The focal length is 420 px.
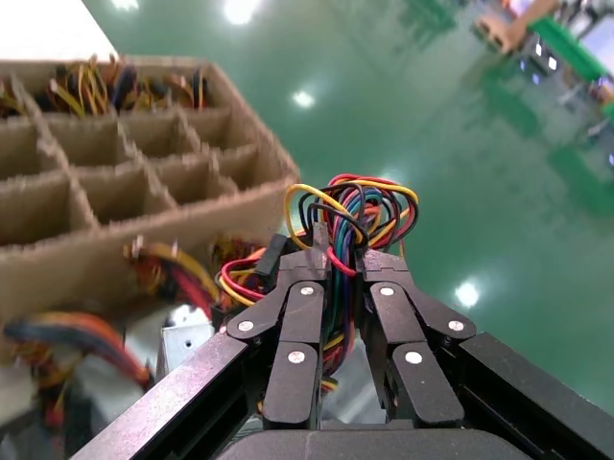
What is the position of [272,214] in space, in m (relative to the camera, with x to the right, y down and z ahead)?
(-0.049, -0.023, 0.610)

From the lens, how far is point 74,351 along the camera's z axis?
403 mm

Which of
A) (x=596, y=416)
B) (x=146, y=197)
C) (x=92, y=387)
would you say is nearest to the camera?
(x=596, y=416)

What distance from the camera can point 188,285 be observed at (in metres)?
0.41

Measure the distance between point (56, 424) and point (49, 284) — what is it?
5.20 inches

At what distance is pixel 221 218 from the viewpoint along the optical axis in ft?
1.74

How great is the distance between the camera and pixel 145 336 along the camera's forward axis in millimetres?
432

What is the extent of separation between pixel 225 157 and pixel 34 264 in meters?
0.29

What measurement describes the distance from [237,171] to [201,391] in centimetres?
57.3

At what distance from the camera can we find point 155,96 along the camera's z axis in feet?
2.04

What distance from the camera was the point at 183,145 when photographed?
606mm

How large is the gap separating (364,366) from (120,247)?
43.0cm

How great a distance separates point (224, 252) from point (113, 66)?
28.7cm

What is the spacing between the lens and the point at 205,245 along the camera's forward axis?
53.5 centimetres

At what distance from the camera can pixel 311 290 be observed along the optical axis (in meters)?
0.12

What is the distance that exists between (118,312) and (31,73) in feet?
1.03

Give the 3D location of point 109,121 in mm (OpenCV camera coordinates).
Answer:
(-253, -140, 539)

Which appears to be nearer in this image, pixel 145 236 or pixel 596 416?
pixel 596 416

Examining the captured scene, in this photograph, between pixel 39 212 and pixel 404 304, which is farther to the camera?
pixel 39 212

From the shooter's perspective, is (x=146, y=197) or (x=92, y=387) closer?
(x=92, y=387)

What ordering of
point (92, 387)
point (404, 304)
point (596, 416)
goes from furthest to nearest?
point (92, 387)
point (404, 304)
point (596, 416)

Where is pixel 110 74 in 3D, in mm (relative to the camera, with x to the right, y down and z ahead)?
(-257, -204, 549)

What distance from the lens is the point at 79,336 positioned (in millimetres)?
368
